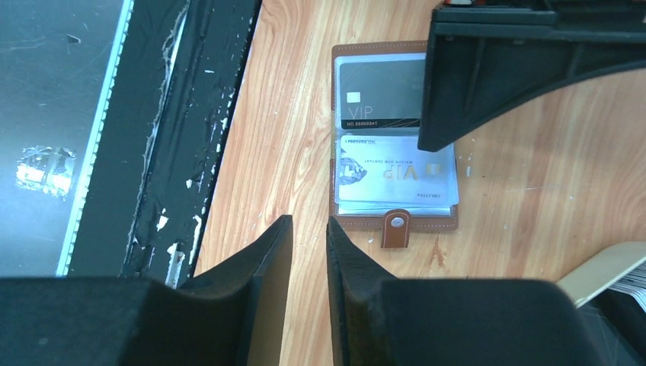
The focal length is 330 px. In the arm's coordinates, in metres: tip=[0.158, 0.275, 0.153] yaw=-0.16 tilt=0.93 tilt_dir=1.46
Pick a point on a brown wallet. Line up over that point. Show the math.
Brown wallet: at (398, 223)
Spot straight below the gripper: (324, 213)
Offset right in the image ≈ 0.057 m
Offset up in the image ≈ -0.005 m
Image right, in the arm's axes = (cos(yaw), sin(yaw)) = (cos(-0.16), sin(-0.16)) = (0.987, -0.159)
Image up, in the arm's axes = (-sin(yaw), cos(yaw)) = (0.159, 0.987)
Move = offset right × image right + offset up × image up = 0.057 × (0.987, -0.159) + (-0.005) × (0.159, 0.987) = (0.055, -0.014) m
New position = tip + move = (0.158, 0.275) + (0.055, -0.014) = (0.213, 0.261) m
Distance to move = √(0.055² + (-0.014)²) = 0.057 m
Already lined up (within 0.02 m)? 0.057 ≥ 0.02, so no
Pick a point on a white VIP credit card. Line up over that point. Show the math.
White VIP credit card: at (388, 171)
Spot straight below the gripper: (324, 213)
Offset right in the image ≈ 0.053 m
Offset up in the image ≈ 0.035 m
Image right, in the arm's axes = (cos(yaw), sin(yaw)) = (cos(-0.16), sin(-0.16)) = (0.987, -0.159)
Image up, in the arm's axes = (-sin(yaw), cos(yaw)) = (0.159, 0.987)
Move = offset right × image right + offset up × image up = 0.053 × (0.987, -0.159) + 0.035 × (0.159, 0.987) = (0.058, 0.026) m
New position = tip + move = (0.158, 0.275) + (0.058, 0.026) = (0.216, 0.301) m
Distance to move = √(0.058² + 0.026²) = 0.064 m
Already lined up (within 0.02 m)? 0.064 ≥ 0.02, so no
